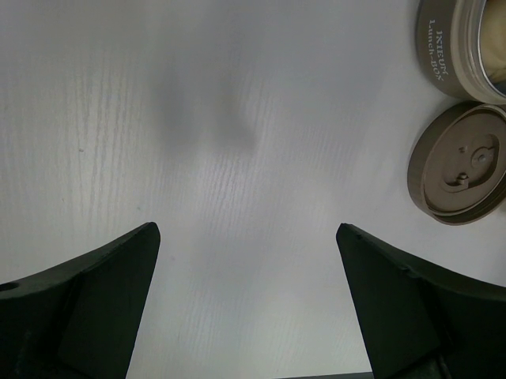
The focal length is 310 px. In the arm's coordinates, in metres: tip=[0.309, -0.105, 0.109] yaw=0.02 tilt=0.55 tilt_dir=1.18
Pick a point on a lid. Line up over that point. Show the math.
Lid: at (457, 163)
Where the gripper would land: (221, 173)
Gap right in the picture ≈ 0.220 m
Gap up in the picture ≈ -0.002 m
Picture right, in the arm's axes = (cos(yaw), sin(yaw)) = (cos(0.02), sin(0.02)) = (1.000, 0.020)
Picture up, in the arm's axes = (-sin(yaw), cos(yaw)) = (-0.020, 1.000)
Move = gap right · picture right + gap up · picture up = 0.220 · (1.000, 0.020) + (-0.002) · (-0.020, 1.000) = (0.220, 0.002) m
New position = tip + move = (0.309, -0.105) + (0.220, 0.002) = (0.529, -0.103) m
Length of the move = √(0.220² + 0.002²) = 0.220 m
Lined up before moving (within 0.02 m)? 0.220 ≥ 0.02, so no
